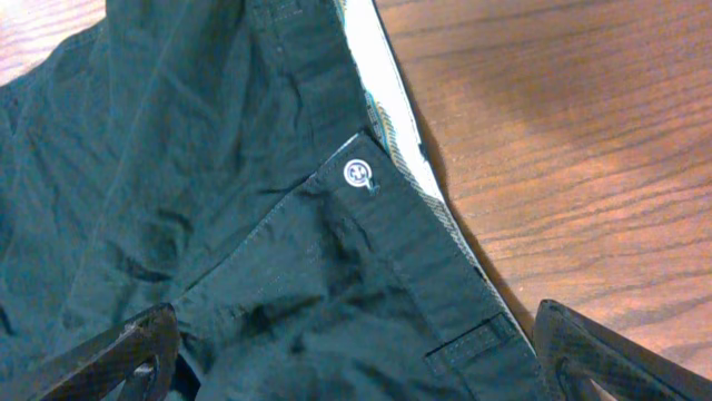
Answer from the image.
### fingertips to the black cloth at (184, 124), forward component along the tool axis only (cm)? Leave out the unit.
19.6

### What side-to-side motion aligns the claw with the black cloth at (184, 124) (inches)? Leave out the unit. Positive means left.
5.0

